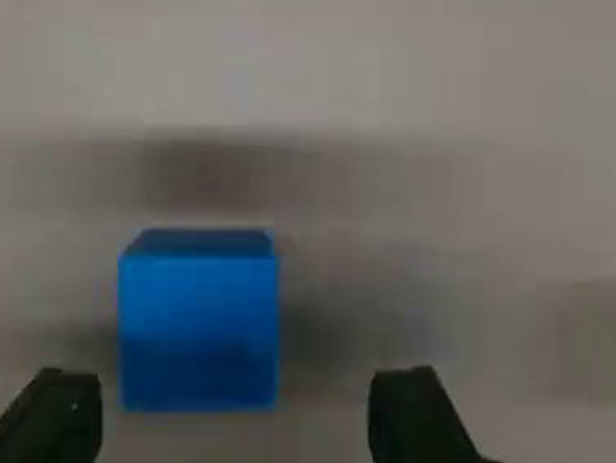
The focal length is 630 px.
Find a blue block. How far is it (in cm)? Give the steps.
Pixel: (196, 287)
Edge pixels: (120, 319), (278, 319)
Apparent span = 278 − 120 = 158 px
True span ≈ 4.8 cm
Distance from the camera = focal length × true span / apparent span = 630 × 4.8 / 158 = 19.1 cm
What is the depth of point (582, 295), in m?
0.253
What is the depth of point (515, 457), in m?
0.258
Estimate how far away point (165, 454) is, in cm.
24.7
